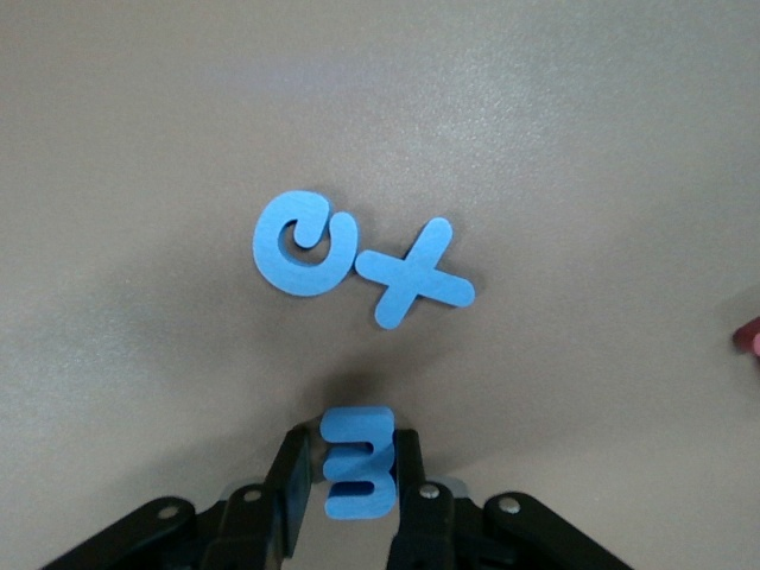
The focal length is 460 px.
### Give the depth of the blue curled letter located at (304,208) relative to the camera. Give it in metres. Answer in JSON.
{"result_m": 0.138}

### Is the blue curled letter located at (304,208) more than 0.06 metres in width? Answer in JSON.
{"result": false}

